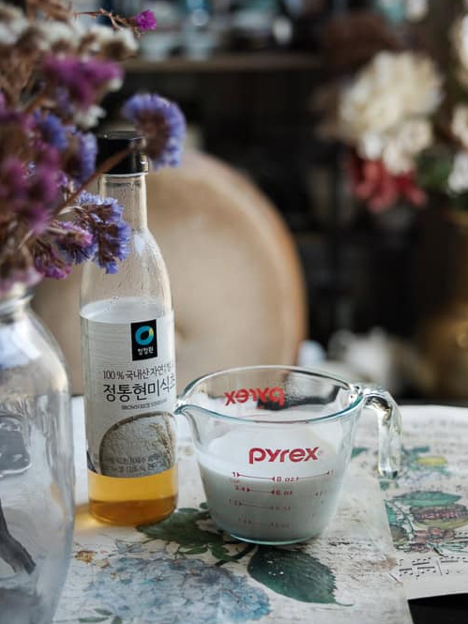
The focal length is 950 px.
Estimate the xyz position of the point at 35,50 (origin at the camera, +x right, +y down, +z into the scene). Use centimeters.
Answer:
(-10, -13, 49)

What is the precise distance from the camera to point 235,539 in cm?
71

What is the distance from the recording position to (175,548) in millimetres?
703

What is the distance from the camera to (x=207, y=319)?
146cm

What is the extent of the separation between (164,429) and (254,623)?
17 centimetres

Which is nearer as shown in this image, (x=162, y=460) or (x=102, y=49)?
(x=102, y=49)

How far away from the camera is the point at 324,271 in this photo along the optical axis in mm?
2939

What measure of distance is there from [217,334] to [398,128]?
0.50 m

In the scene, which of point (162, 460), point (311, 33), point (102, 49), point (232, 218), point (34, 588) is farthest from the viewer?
point (311, 33)

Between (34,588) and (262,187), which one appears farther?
(262,187)

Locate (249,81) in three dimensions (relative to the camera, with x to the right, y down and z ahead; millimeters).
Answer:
(44, -685, 2834)

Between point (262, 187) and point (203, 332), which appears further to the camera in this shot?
point (262, 187)

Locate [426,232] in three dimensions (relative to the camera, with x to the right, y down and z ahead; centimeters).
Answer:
(55, -23, 273)

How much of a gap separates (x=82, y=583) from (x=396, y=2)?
204 centimetres

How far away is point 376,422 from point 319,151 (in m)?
1.91

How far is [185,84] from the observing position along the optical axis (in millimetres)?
2822

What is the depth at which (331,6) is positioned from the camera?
2535 mm

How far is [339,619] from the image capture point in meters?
0.61

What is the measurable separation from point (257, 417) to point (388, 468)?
115 millimetres

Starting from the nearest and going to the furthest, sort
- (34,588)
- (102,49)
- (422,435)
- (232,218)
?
(102,49)
(34,588)
(422,435)
(232,218)

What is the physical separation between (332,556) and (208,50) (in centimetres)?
201

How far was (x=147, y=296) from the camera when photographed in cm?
72

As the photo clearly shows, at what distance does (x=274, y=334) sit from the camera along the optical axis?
1501mm
